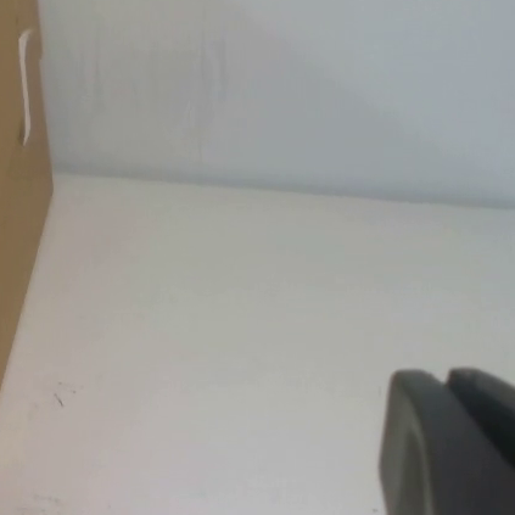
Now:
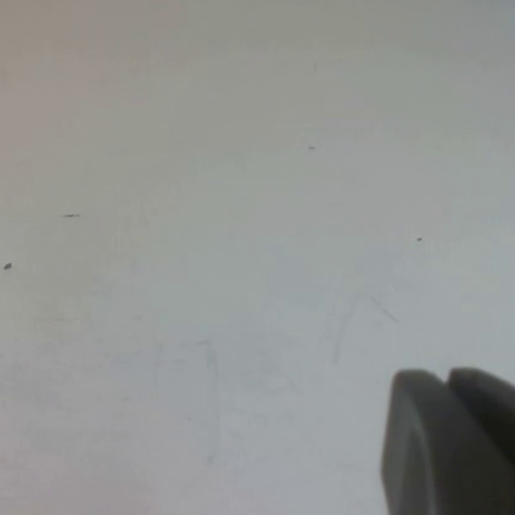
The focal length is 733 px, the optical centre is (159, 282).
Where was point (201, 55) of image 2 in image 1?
[276, 367]
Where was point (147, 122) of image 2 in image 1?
[225, 458]
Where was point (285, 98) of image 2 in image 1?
[352, 436]
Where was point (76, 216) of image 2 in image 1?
out of view
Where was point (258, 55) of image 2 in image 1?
[328, 372]
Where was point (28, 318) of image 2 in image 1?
out of view
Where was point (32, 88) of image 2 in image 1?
[123, 401]
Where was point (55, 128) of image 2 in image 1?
[143, 459]
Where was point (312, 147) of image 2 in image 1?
[376, 510]
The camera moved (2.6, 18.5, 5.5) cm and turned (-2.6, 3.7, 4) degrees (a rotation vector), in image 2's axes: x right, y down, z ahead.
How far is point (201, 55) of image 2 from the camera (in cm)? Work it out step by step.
Match in image 1: (276, 367)
Lens distortion: small
Corrected for the turn = (276, 367) rotated by (2.6, -3.7, -4) degrees = (232, 326)
Disparity in y = 326 - 55 = 271 px
Pixels from centre = 326 - 282 = 44 px
Depth = (focal length · move down - pixels from centre · move ahead) / disparity = (733 · 18.5 - 44 · 5.5) / 271 = (13560.5 - 242) / 271 = 13318.5 / 271 = 49.1 cm
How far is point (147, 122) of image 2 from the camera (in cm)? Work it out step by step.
Match in image 1: (225, 458)
Lens distortion: small
Corrected for the turn = (225, 458) rotated by (2.6, -3.7, -4) degrees = (188, 419)
Disparity in y = 419 - 122 = 297 px
Pixels from centre = 419 - 282 = 137 px
Depth = (focal length · move down - pixels from centre · move ahead) / disparity = (733 · 18.5 - 137 · 5.5) / 297 = (13560.5 - 753.5) / 297 = 12807 / 297 = 43.1 cm
